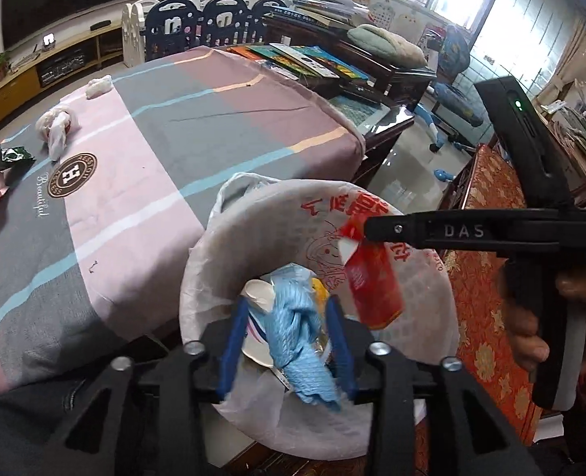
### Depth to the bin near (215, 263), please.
About 0.209 metres from the camera.

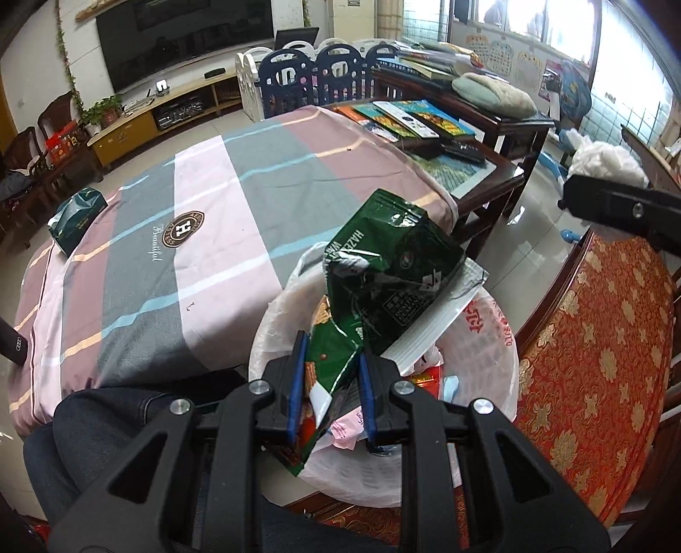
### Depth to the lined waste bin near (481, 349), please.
About 0.268 metres from the camera.

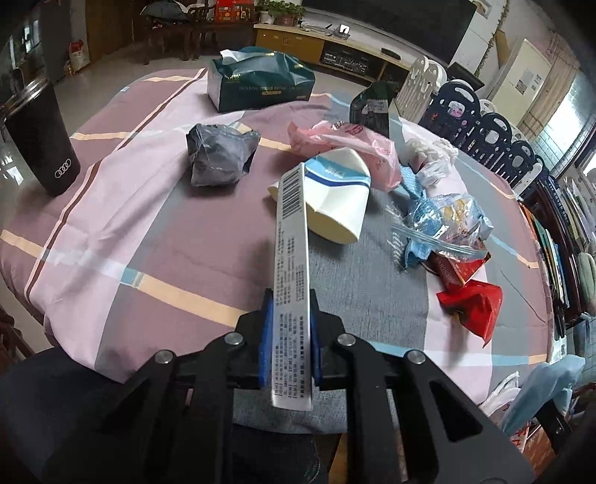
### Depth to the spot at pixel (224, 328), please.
About 0.151 metres from the camera.

